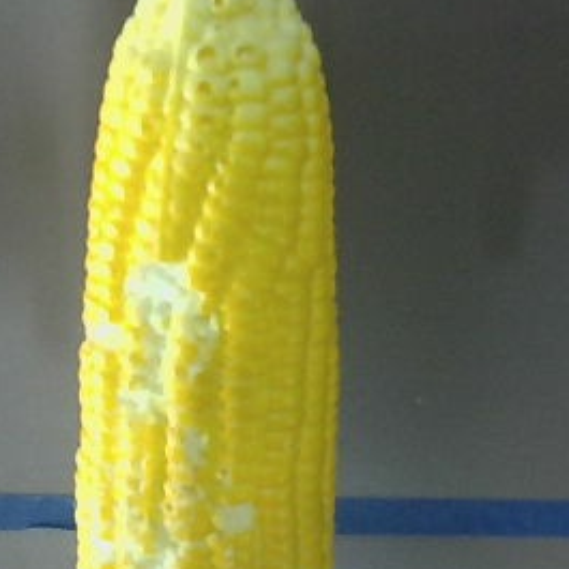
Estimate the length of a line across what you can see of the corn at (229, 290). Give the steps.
True span ≈ 4.4 cm
Edge pixels: (87, 286), (333, 294)
Span in the image = √((333 - 87)² + (294 - 286)²) = 246 px
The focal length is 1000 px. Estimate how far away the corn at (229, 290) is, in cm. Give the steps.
Depth = focal length · true span / span in the image = 1000 · 4.4 / 246 = 17.9 cm
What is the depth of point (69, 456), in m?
0.227
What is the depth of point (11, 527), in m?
0.233
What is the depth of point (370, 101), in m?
0.204
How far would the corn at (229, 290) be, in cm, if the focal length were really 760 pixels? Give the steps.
Depth = focal length · true span / span in the image = 760 · 4.4 / 246 = 13.6 cm
